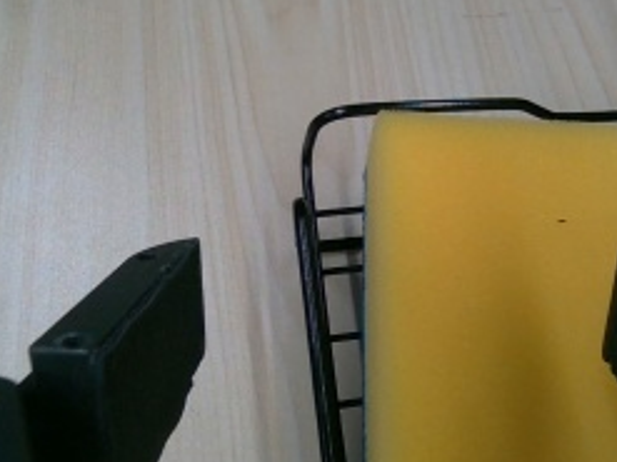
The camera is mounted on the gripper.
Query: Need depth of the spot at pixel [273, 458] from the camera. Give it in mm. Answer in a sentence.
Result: The distance from the camera to the spot at pixel [273, 458] comes out to 166 mm.
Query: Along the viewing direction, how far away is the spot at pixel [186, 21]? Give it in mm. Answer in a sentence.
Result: In this image, the depth of the spot at pixel [186, 21] is roughly 219 mm.
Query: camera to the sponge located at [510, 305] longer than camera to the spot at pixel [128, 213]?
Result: No.
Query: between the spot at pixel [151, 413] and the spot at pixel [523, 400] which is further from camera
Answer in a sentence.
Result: In terms of distance to the camera, between the spot at pixel [151, 413] and the spot at pixel [523, 400] the larger belongs to the spot at pixel [523, 400].
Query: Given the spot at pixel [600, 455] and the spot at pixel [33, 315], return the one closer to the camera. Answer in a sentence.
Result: Of the spot at pixel [600, 455] and the spot at pixel [33, 315], the camera is closer to the spot at pixel [600, 455].
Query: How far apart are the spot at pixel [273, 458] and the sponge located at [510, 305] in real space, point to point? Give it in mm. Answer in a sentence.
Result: Measured point to point, the spot at pixel [273, 458] and the sponge located at [510, 305] are 90 mm apart.
